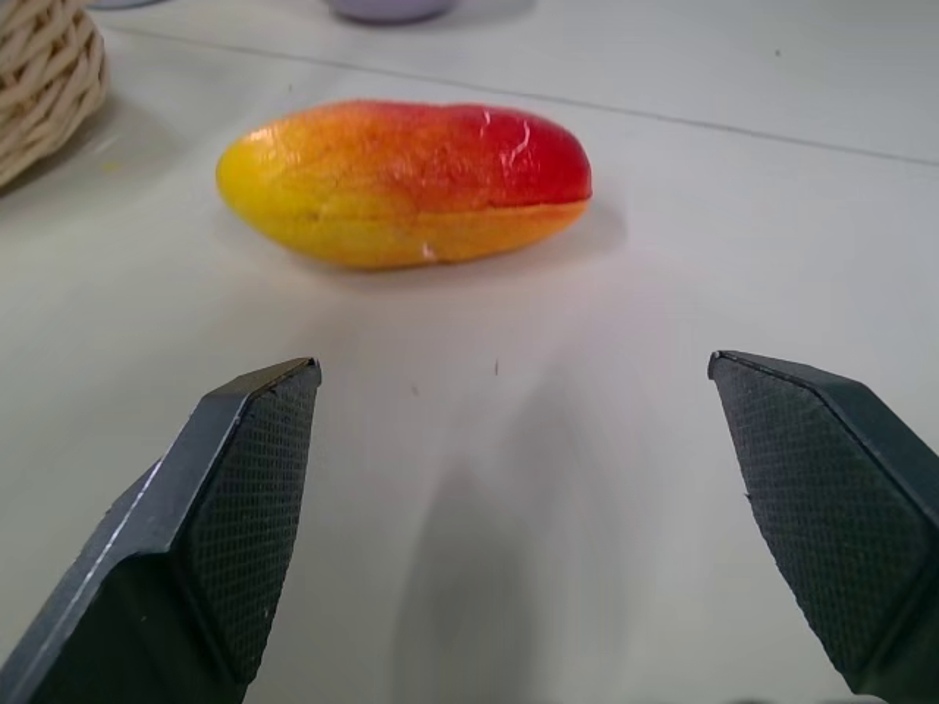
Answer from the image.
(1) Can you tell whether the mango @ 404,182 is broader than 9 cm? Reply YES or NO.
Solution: NO
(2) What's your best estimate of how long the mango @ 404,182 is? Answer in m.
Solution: That's around 0.117 m.
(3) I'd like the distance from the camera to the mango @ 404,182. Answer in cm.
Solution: Roughly 16.7 cm from the viewpoint.
